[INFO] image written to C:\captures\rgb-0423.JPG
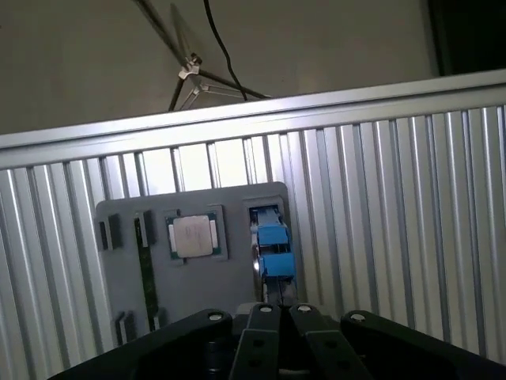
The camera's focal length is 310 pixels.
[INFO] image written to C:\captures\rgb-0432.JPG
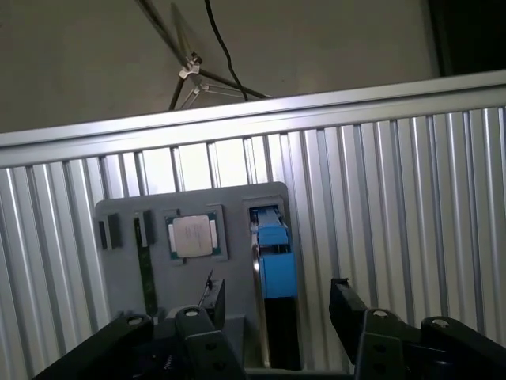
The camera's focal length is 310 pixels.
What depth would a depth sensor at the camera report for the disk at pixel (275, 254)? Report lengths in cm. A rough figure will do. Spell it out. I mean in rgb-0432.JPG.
eighteen centimetres

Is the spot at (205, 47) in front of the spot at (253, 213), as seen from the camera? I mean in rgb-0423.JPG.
no

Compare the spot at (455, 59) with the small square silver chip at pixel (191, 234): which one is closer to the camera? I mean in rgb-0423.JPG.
the small square silver chip at pixel (191, 234)

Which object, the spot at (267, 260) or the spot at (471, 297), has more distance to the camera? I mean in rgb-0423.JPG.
the spot at (471, 297)

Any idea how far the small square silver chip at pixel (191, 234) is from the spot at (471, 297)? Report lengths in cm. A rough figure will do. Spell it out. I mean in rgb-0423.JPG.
thirty-two centimetres

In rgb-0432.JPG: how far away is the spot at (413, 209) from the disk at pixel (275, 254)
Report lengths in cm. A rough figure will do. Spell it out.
twenty-three centimetres

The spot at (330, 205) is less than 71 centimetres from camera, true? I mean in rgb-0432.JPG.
yes

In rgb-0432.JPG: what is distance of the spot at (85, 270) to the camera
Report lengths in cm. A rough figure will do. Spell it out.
thirty-four centimetres

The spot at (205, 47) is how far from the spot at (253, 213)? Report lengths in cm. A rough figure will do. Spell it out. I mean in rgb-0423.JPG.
ninety-four centimetres

